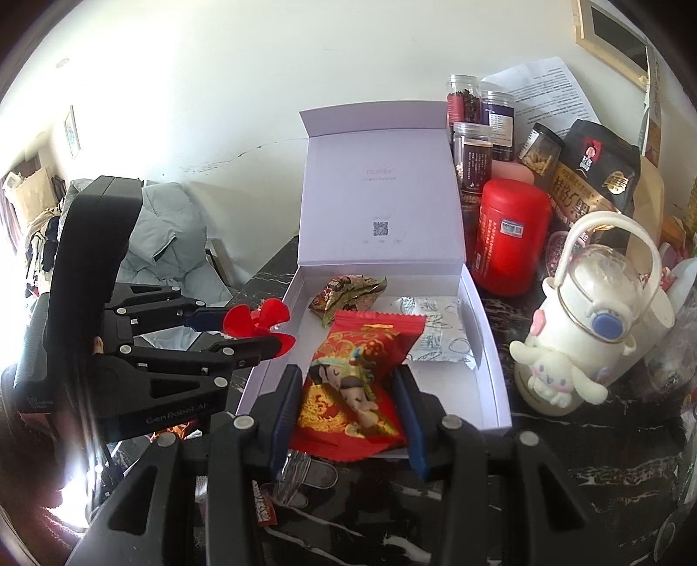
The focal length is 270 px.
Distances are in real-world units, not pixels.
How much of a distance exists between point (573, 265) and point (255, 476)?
0.234 meters

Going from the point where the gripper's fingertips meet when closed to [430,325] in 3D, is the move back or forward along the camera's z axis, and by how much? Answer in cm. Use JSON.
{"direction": "forward", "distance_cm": 12.4}

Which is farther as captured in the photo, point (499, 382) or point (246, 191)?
point (246, 191)

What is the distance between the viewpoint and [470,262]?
0.381 m

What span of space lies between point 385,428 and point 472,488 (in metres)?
0.044

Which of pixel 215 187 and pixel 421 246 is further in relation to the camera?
pixel 215 187

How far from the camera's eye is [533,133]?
0.932 feet

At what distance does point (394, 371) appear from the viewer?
0.363 feet

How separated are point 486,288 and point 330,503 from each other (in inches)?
13.23

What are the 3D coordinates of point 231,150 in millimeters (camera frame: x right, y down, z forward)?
(-318, -419, 608)

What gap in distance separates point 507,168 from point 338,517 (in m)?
0.482

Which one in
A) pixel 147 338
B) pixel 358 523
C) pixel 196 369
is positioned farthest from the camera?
pixel 147 338

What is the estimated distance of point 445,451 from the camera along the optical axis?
6.7 cm

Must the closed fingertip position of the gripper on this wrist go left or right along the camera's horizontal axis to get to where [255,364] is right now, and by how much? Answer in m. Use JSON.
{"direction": "left", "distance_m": 0.061}

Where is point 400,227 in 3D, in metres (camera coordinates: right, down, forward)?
(0.072, -0.097, 0.337)

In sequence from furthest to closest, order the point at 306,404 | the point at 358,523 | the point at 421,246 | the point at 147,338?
the point at 147,338 > the point at 421,246 > the point at 358,523 > the point at 306,404

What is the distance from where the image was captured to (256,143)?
573 millimetres

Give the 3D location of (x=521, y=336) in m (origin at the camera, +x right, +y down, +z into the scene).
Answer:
(0.225, 0.045, 0.288)

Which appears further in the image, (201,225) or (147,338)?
(201,225)

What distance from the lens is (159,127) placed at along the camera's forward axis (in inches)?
24.20

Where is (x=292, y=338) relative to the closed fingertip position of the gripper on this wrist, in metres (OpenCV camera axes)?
(-0.042, -0.008, 0.070)

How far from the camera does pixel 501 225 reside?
0.938 feet

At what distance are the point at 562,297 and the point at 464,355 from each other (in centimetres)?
11.8

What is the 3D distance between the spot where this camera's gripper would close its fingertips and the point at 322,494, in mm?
146

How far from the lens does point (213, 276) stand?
84.9 cm

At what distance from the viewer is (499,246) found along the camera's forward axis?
11.91 inches

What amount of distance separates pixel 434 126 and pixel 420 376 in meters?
0.368
